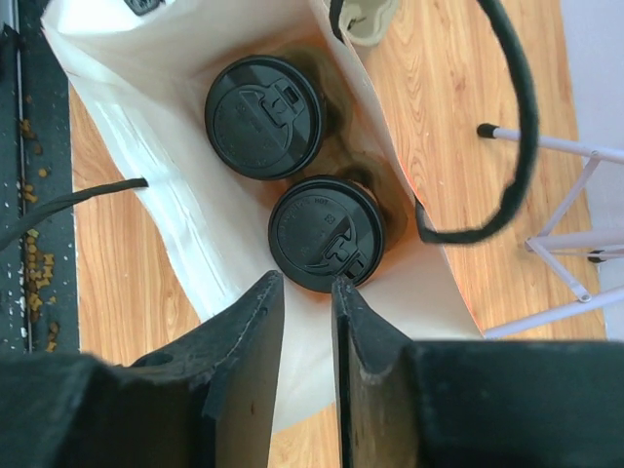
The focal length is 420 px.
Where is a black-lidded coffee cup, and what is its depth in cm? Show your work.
Pixel: (265, 102)
Endpoints: (265, 56), (265, 179)
Apparent span = 179 - 56 = 123 px
Physical span ≈ 8.5 cm
Depth = focal length * physical span / apparent span = 420 * 8.5 / 123 = 29.0 cm
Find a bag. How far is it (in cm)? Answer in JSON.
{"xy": [142, 62], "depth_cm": 23.3}
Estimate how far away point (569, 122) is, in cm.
66.2
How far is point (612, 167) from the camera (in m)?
0.625
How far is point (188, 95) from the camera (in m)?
0.295
